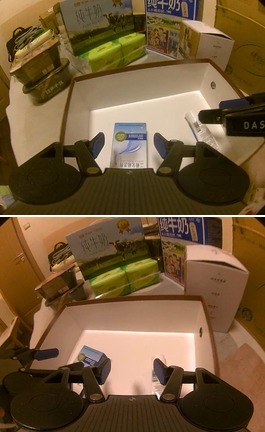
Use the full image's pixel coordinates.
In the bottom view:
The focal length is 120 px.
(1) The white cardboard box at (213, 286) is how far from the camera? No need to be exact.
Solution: Around 0.19 m.
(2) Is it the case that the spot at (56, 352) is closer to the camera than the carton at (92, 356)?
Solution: Yep.
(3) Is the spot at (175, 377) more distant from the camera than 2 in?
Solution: Yep.
